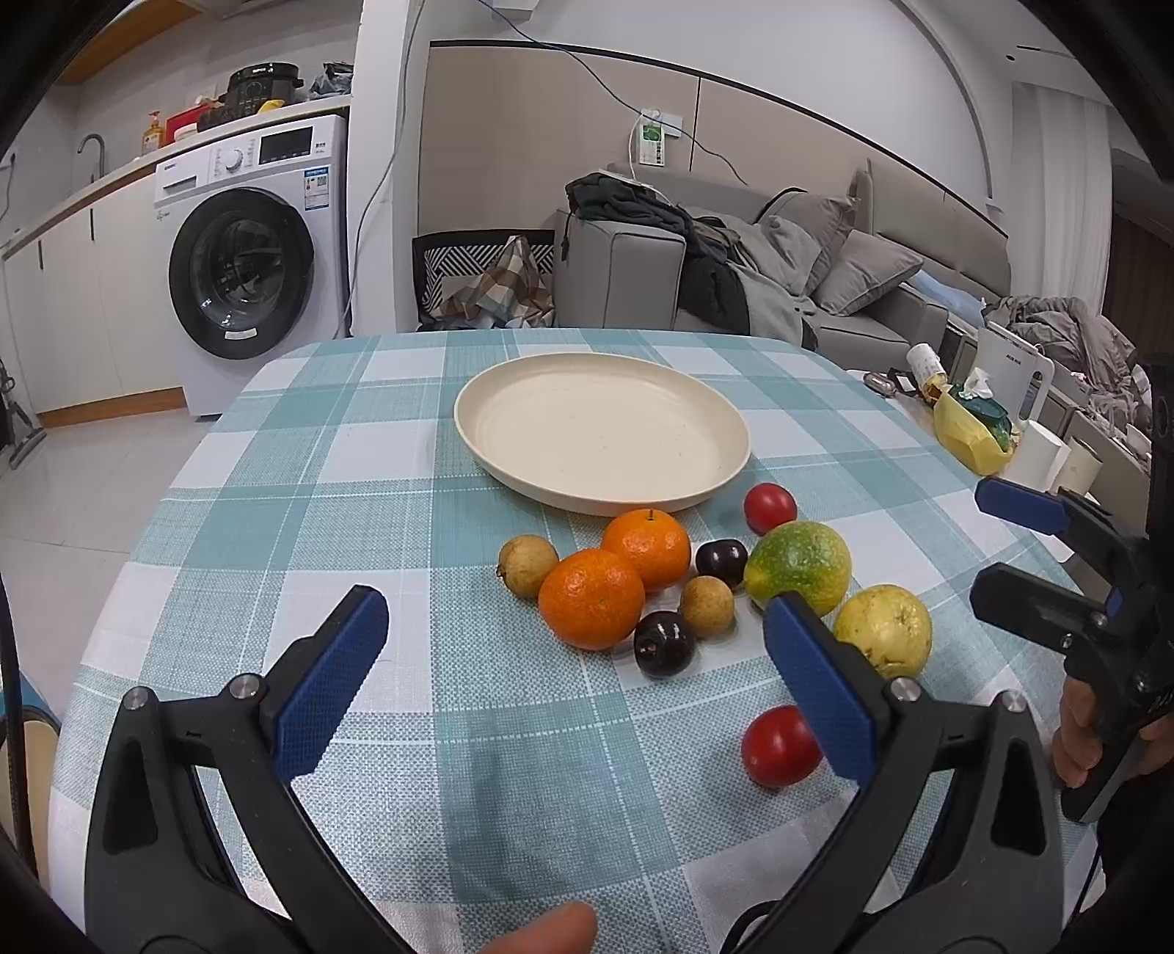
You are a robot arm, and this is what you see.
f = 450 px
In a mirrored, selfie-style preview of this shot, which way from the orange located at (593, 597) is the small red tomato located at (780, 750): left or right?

Left.

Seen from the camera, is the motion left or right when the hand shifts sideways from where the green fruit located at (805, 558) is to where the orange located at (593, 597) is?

Left.

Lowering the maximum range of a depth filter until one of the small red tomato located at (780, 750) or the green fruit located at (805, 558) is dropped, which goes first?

The green fruit.

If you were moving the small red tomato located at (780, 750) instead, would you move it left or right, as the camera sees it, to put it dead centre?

Left.

